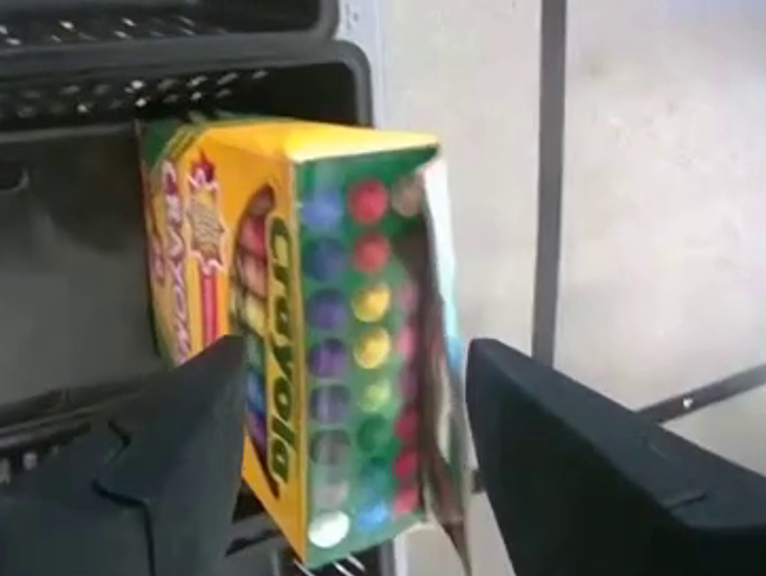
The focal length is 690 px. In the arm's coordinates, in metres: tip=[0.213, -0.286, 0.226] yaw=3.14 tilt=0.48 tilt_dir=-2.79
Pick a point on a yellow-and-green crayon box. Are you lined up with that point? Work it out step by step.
Yellow-and-green crayon box: at (314, 303)
Where the gripper would land: (360, 355)
Gap right in the image: about -0.008 m
Gap up in the image: about 0.009 m
Image right, in the arm's axes = (cos(yaw), sin(yaw)) = (cos(3.14), sin(3.14)) = (-1.000, 0.002)
Image up, in the arm's axes = (-sin(yaw), cos(yaw)) = (-0.002, -1.000)
Move = gap right * image right + gap up * image up = -0.008 * (-1.000, 0.002) + 0.009 * (-0.002, -1.000) = (0.008, -0.009) m
Goal = tip + move = (0.213, -0.286) + (0.008, -0.009) = (0.221, -0.295) m
Length of the move = sqrt(0.008^2 + (-0.009)^2) = 0.012 m
Lined up (within 0.02 m)? 0.012 < 0.02, so yes
